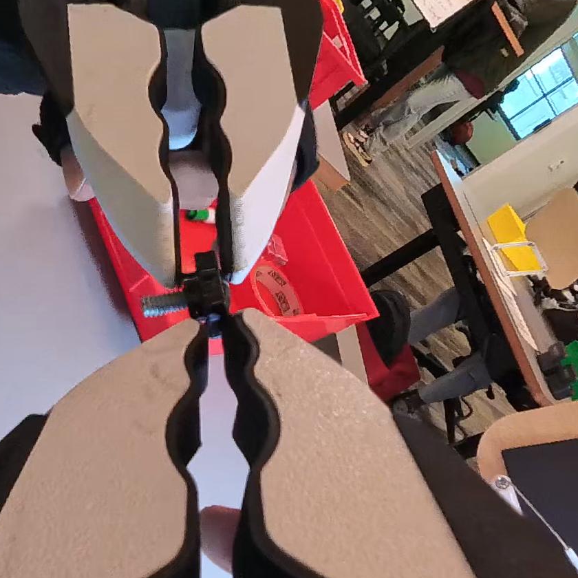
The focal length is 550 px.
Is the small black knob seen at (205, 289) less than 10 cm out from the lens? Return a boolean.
false
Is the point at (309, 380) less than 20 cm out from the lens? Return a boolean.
true
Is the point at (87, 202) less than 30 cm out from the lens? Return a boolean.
false
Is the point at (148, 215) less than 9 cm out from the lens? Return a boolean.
false
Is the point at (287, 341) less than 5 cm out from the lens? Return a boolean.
false
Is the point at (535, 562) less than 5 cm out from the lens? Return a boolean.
false
